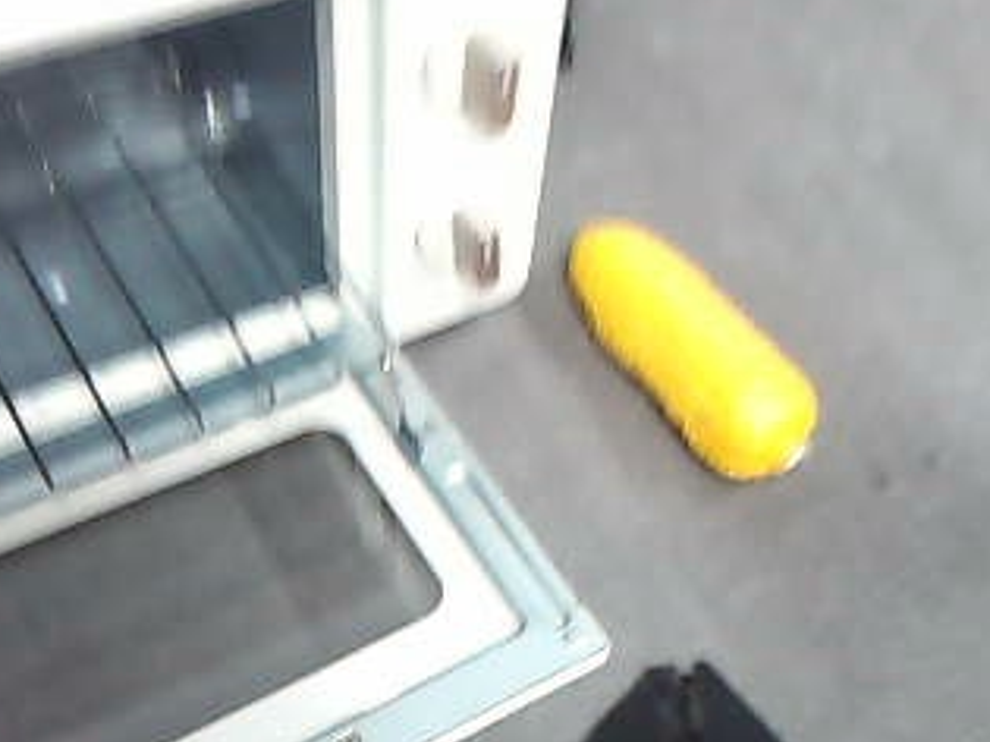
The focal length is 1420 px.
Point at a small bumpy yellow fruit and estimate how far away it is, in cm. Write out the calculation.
Pixel: (740, 404)
Endpoints: (647, 388), (732, 303)
Size in pixels = √((732 − 647)² + (388 − 303)²) = 120 px
Real size ≈ 4.8 cm
Distance from the camera = focal length × real size / size in pixels = 1420 × 4.8 / 120 = 56.8 cm
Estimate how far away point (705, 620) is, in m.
0.521
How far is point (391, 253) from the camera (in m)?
0.498
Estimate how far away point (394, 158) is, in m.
0.460
